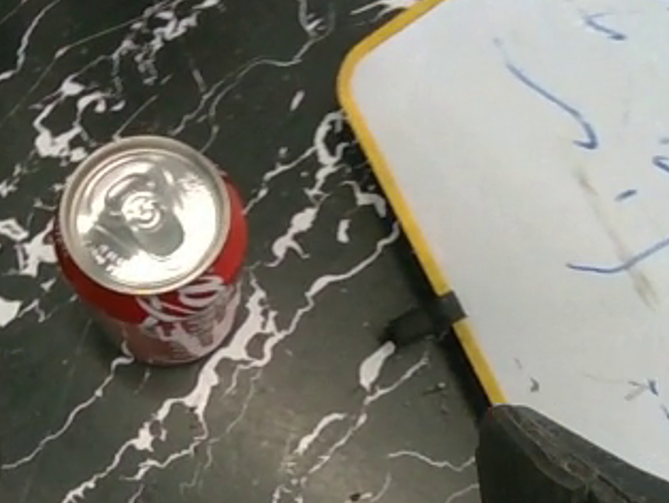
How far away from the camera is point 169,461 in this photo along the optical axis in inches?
14.08

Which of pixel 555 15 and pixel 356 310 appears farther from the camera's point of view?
pixel 356 310

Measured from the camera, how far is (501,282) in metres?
0.36

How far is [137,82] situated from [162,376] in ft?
0.47

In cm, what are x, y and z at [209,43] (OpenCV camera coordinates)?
(-6.1, -10.1, 41.7)

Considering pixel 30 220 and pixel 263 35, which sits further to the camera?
pixel 263 35

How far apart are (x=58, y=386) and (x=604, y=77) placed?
0.26m

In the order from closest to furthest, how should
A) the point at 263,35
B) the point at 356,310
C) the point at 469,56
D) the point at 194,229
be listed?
the point at 194,229 < the point at 469,56 < the point at 356,310 < the point at 263,35

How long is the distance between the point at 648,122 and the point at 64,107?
257 millimetres

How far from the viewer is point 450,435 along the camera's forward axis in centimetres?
37.7

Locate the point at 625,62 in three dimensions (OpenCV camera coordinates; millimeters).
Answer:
(113, -73, 340)

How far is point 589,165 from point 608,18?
5.7 centimetres

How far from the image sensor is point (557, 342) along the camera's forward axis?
1.143 feet

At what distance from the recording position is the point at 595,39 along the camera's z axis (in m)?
0.34

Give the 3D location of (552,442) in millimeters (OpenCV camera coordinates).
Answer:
(31, 28, 121)

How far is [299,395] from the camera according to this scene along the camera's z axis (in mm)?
373

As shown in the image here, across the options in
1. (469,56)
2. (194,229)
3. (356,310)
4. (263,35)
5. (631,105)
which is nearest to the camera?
(194,229)

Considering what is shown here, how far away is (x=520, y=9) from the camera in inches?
14.02

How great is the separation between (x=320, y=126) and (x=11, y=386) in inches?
7.39

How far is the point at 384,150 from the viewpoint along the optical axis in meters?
0.38

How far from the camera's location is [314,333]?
0.38 meters

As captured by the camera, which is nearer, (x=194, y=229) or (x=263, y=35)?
(x=194, y=229)

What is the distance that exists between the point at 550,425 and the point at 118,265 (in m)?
0.17
